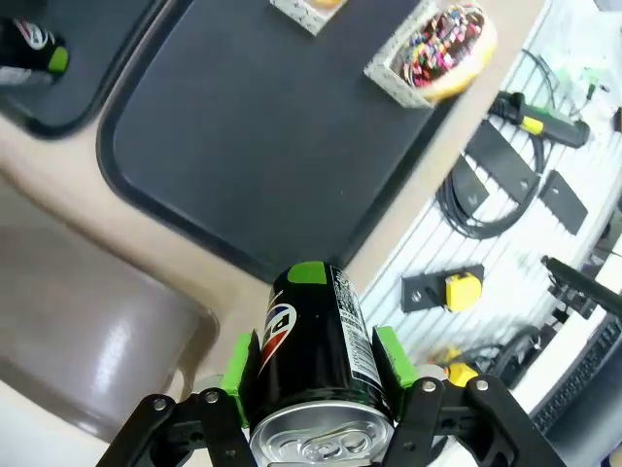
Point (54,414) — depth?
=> 34.2 centimeters
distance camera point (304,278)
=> 16.1 centimeters
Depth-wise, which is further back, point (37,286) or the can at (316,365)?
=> point (37,286)
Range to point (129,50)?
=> 24.0 centimeters
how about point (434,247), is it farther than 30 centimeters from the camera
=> yes
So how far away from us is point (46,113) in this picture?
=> 24.0 centimeters
